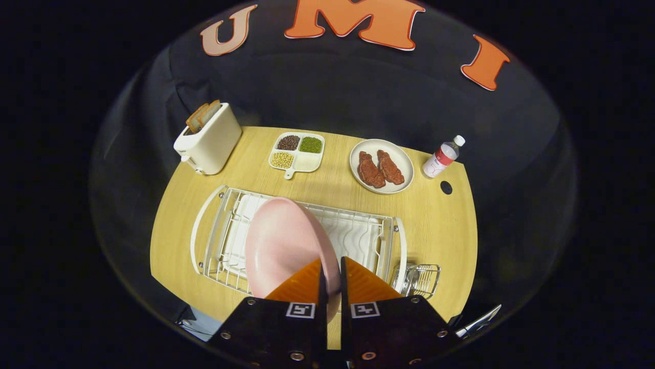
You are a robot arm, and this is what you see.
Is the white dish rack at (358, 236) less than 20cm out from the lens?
Nope.
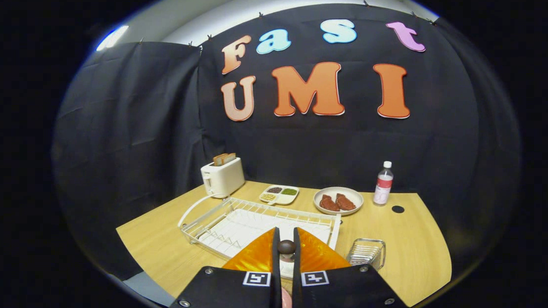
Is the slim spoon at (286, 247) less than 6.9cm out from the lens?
Nope.
